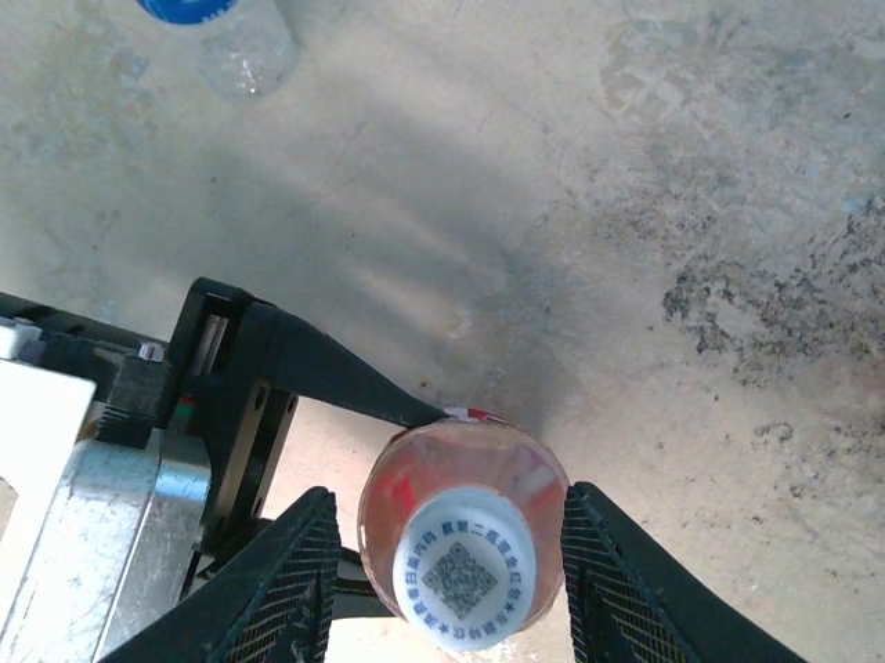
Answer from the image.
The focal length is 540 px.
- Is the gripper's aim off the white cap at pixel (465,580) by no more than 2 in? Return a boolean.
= True
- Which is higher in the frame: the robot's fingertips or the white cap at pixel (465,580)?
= The robot's fingertips
